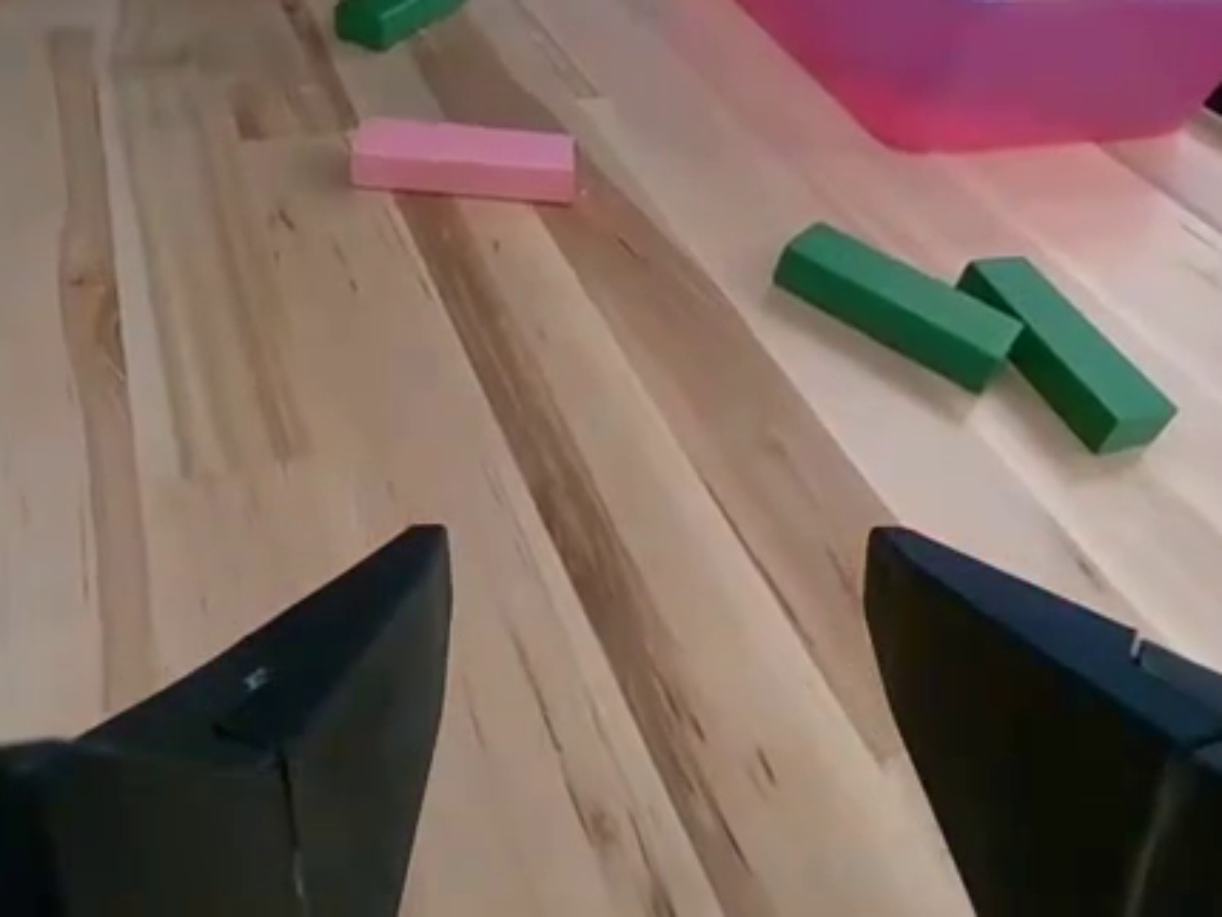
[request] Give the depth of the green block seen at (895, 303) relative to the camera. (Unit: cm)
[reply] Roughly 28.3 centimeters.
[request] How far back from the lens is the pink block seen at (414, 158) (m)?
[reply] The camera is 0.309 meters from the pink block seen at (414, 158).
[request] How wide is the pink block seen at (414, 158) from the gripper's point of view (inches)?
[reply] Around 0.9 inches, I'd say.
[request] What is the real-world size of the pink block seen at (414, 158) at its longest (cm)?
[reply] 7.4 centimeters end to end.
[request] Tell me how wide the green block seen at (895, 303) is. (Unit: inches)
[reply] About 1.0 inches, judging by the image.
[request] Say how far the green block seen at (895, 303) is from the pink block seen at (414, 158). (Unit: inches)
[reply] I get 6.4 inches.
